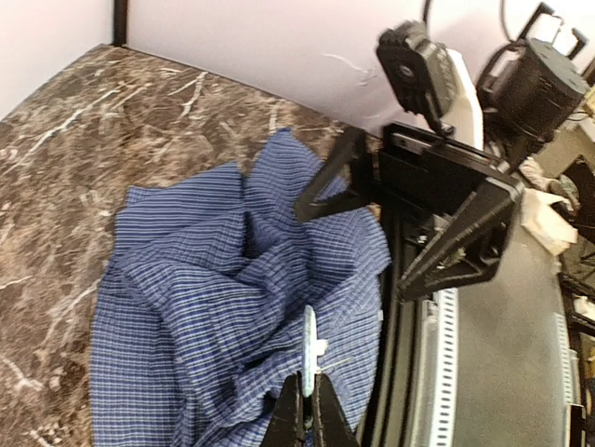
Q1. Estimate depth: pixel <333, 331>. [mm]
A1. roughly 293 millimeters

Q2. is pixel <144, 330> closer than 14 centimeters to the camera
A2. no

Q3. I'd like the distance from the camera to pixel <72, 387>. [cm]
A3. roughly 25.2 centimeters

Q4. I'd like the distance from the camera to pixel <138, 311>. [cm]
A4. roughly 32.0 centimeters

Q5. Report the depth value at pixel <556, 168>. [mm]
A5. roughly 2622 millimeters

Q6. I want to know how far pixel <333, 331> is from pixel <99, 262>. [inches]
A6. roughly 11.2 inches

